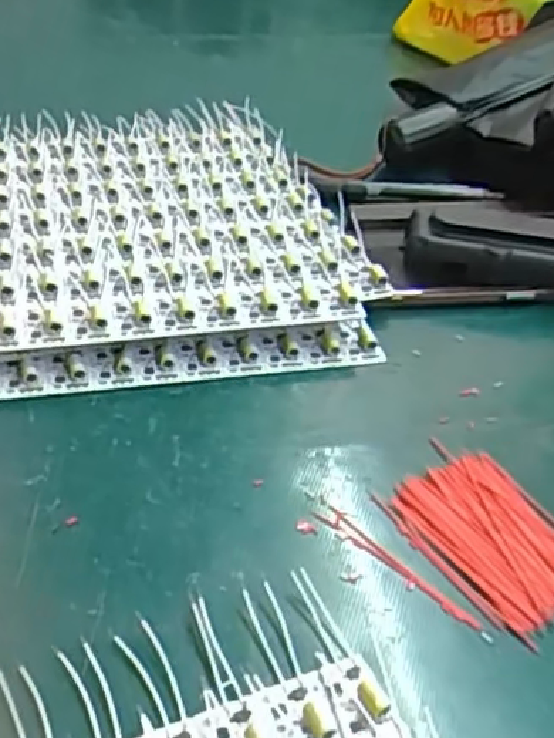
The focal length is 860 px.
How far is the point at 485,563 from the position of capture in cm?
35.8

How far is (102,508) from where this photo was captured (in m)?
0.366

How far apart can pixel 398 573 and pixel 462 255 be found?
0.224m

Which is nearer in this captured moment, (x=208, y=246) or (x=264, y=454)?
(x=264, y=454)

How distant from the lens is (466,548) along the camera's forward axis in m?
0.364

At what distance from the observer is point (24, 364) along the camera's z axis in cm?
42.3

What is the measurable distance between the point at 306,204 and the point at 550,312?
6.56 inches

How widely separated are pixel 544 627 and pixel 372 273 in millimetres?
228

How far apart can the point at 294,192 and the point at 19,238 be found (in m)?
0.179

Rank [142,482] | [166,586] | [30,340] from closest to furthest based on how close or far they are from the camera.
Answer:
[166,586] < [142,482] < [30,340]

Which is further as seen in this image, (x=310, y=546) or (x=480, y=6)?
(x=480, y=6)

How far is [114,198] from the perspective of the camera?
1.748 feet

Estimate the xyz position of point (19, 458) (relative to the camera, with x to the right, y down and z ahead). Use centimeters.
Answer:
(-11.8, 4.1, 38.8)

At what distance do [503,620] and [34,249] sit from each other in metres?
0.315

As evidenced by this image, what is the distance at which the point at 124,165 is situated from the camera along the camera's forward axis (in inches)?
22.33

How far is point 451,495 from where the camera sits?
1.271 feet

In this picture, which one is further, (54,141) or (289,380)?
(54,141)

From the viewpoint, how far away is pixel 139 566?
13.57 inches

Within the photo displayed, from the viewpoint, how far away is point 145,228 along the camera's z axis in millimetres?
506

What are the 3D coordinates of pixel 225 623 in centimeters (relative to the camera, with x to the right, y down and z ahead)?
(-2.0, 9.8, 32.8)

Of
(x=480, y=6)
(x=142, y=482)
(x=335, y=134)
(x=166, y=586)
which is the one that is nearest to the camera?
(x=166, y=586)

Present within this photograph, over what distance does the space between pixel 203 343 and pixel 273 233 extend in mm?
98

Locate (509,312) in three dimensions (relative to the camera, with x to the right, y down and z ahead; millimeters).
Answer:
(136, -33, 507)
